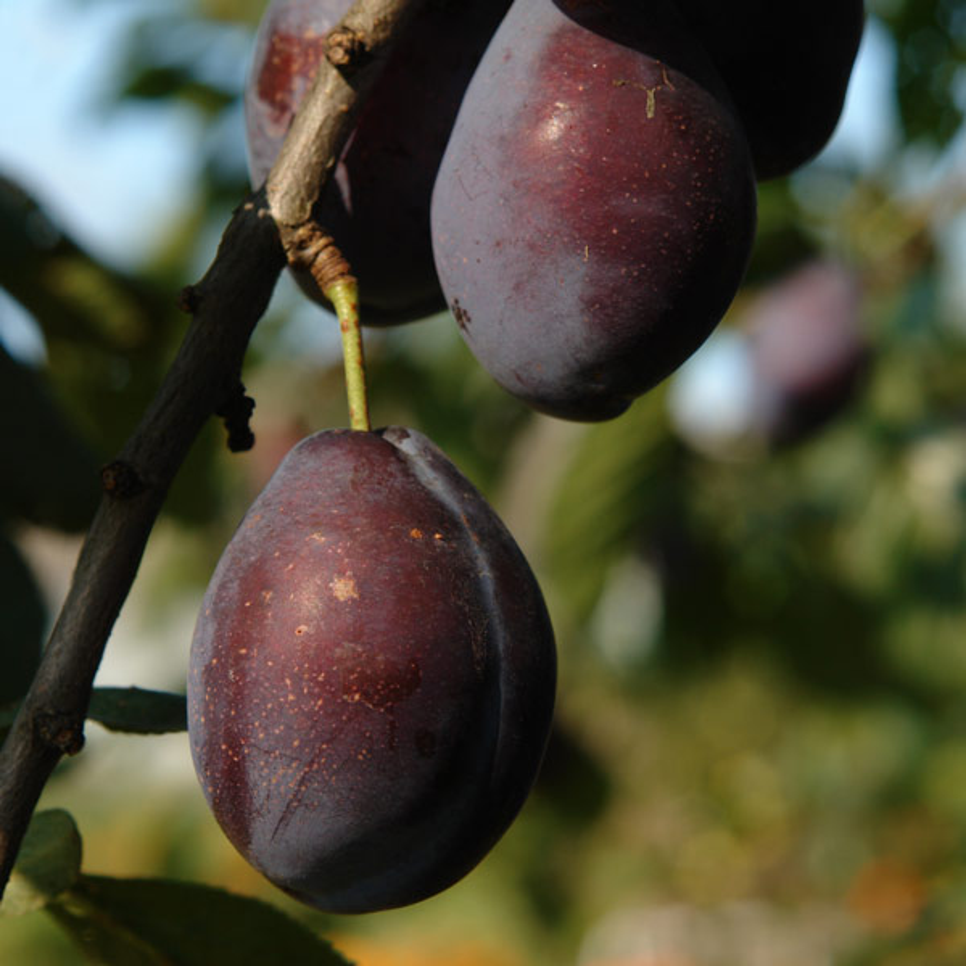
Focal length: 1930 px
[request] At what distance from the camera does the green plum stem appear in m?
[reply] ~0.201 metres
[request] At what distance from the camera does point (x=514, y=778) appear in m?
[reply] ~0.194 metres
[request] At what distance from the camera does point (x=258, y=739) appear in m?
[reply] ~0.188 metres
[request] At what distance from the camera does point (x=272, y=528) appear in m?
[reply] ~0.195 metres
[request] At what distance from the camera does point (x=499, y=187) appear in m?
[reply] ~0.200 metres
